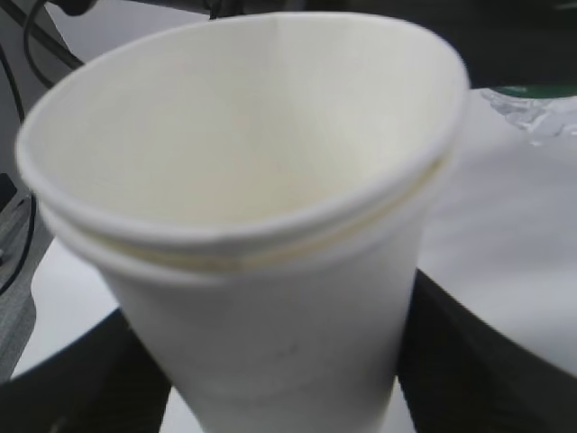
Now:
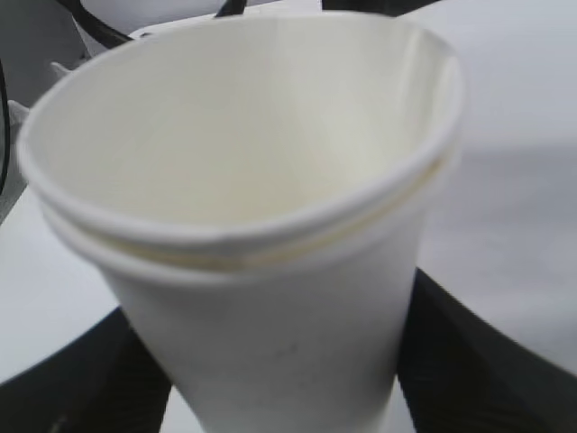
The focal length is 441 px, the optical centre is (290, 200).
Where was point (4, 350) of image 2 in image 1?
hidden
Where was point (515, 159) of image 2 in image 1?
[535, 143]
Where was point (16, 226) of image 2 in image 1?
[51, 271]
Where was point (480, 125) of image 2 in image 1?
[494, 120]
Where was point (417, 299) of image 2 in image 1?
on the gripper
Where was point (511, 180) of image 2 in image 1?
[536, 163]
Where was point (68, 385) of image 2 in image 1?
on the gripper
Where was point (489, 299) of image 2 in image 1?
[538, 272]
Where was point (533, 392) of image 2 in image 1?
on the gripper
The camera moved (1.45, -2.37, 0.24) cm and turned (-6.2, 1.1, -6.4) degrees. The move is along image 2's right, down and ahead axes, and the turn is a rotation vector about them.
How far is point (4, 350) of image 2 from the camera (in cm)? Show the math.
In image 1: hidden, so can't triangulate
Depth ≈ 24.3 cm
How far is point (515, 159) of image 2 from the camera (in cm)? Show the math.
In image 1: (535, 143)
Lens distortion: small
Without the rotation = (535, 143) rotated by (6.2, -1.1, 6.4) degrees = (535, 122)
Parallax in y = 122 - 159 = -37 px
Pixels from centre = 122 - 200 = -78 px
Depth = (focal length × move down - pixels from centre × move ahead) / parallax = (441 × (-2.37) - (-78) × 0.24) / (-37) = (-1045.17 - (-18.72)) / (-37) = -1026.45 / (-37) = 27.7 cm
